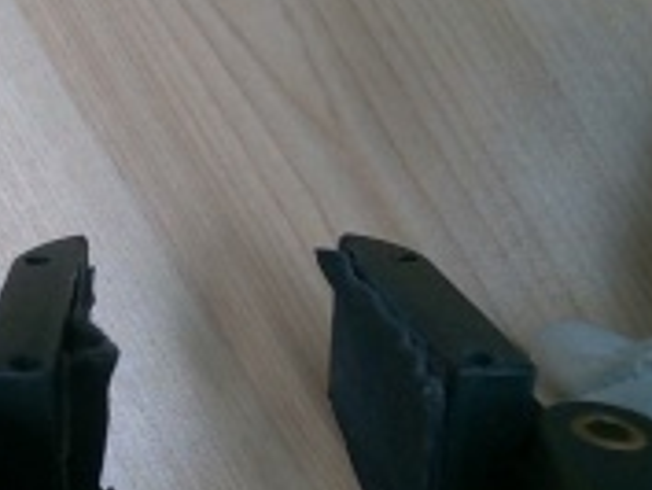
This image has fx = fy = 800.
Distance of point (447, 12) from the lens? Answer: ~153 mm
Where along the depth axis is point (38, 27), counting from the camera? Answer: ~150 mm
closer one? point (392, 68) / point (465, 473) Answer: point (465, 473)
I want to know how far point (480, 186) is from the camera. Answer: ~151 mm
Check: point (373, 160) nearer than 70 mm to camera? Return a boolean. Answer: false
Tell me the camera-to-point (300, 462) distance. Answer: ~146 mm
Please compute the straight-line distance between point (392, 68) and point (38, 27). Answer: ~68 mm
